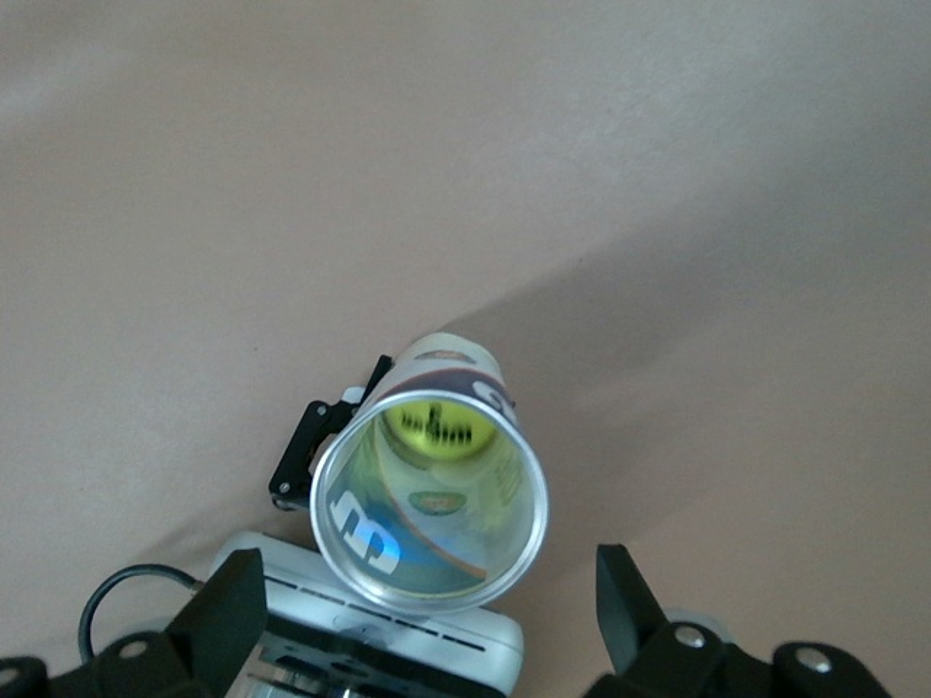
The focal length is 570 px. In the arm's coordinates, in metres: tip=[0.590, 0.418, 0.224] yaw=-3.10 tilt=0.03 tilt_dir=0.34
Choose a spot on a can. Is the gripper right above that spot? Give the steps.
Can: pixel (431, 505)
Going straight down, the gripper lands at: (452, 441)
Gap right in the image: about -0.008 m
Gap up in the image: about -0.018 m
Image right, in the arm's axes = (cos(yaw), sin(yaw)) = (cos(-3.10), sin(-3.10)) = (-0.999, -0.042)
Image up, in the arm's axes = (-sin(yaw), cos(yaw)) = (0.042, -0.999)
Move = gap right * image right + gap up * image up = -0.008 * (-0.999, -0.042) + (-0.018) * (0.042, -0.999) = (0.007, 0.018) m
Target = tip + move = (0.590, 0.418) + (0.007, 0.018) = (0.597, 0.436) m
Distance to move = sqrt(0.007^2 + 0.018^2) = 0.019 m
Lined up (within 0.02 m)? 0.019 < 0.02, so yes
